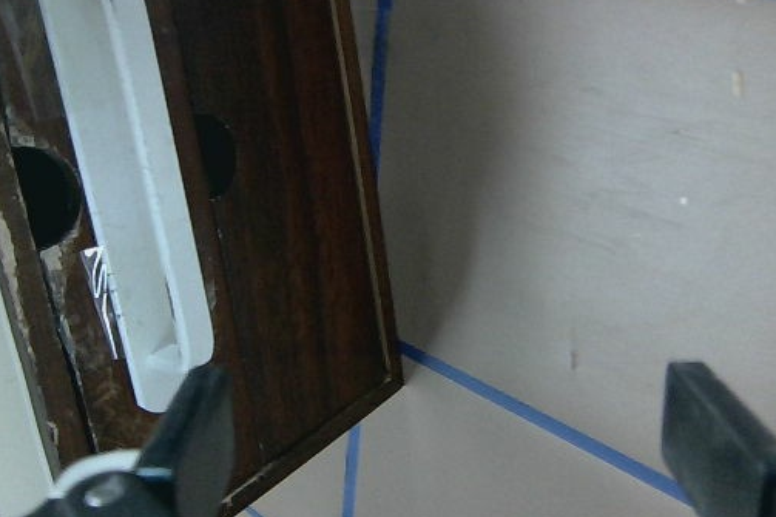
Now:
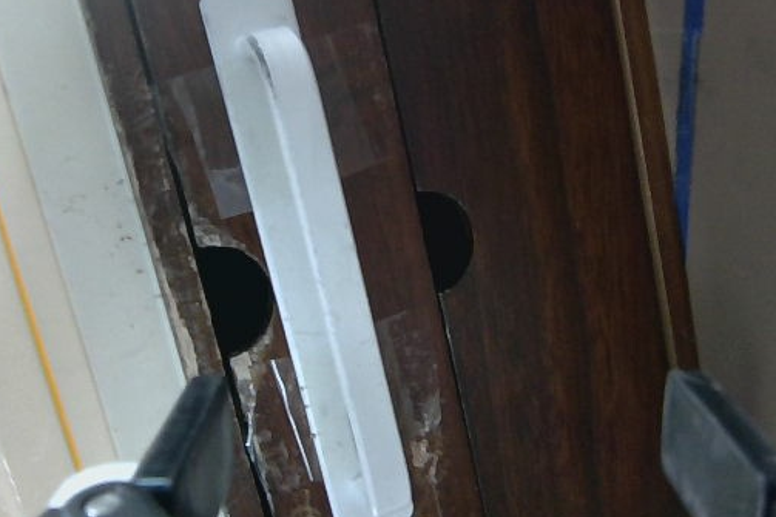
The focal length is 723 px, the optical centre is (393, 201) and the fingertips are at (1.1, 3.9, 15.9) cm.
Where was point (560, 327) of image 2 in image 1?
[298, 230]
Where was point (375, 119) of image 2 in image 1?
[164, 47]
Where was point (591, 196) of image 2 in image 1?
[317, 129]
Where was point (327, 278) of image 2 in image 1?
[154, 166]
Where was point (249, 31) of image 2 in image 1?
out of view
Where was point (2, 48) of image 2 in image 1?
out of view
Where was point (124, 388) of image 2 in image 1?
out of view
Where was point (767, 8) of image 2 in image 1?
out of view
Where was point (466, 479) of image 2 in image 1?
[234, 352]
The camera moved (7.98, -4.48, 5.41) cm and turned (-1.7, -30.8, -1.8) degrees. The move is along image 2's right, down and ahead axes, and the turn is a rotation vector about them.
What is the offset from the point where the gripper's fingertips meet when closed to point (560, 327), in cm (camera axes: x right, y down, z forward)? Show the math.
In image 1: (298, 230)
Lens distortion: small
Without the rotation = (298, 230) rotated by (1.7, 30.8, 1.8) degrees = (704, 213)
Disparity in x = 704 - 560 = 144 px
Pixels from centre = 704 - 393 = 311 px
Depth = (focal length * move right - pixels from centre * move ahead) / disparity = (723 * 7.98 - 311 * 5.41) / 144 = (5769.54 - 1682.51) / 144 = 4087.03 / 144 = 28.4 cm
Right of the camera = (x - centre x) * depth / focal length = (560 - 393) * 28.4 / 723 = 6.6 cm
Down from the camera = (y - centre y) * depth / focal length = (327 - 201) * 28.4 / 723 = 4.9 cm
Offset = (right, down, depth) - fingertips = (6.6, 4.9, 28.4) - (1.1, 3.9, 15.9) = (5.5, 1.0, 12.5) cm
Between the fingers? no
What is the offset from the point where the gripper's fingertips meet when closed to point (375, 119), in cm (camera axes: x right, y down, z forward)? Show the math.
In image 1: (164, 47)
Lens distortion: small
Without the rotation = (164, 47) rotated by (1.7, 30.8, 1.8) degrees = (568, 26)
Disparity in x = 568 - 375 = 193 px
Pixels from centre = 568 - 393 = 175 px
Depth = (focal length * move right - pixels from centre * move ahead) / disparity = (723 * 7.98 - 175 * 5.41) / 193 = (5769.54 - 946.75) / 193 = 4822.79 / 193 = 25.0 cm
Right of the camera = (x - centre x) * depth / focal length = (375 - 393) * 25.0 / 723 = -0.6 cm
Down from the camera = (y - centre y) * depth / focal length = (119 - 201) * 25.0 / 723 = -2.8 cm
Offset = (right, down, depth) - fingertips = (-0.6, -2.8, 25.0) - (1.1, 3.9, 15.9) = (-1.7, -6.7, 9.1) cm
Between the fingers? no
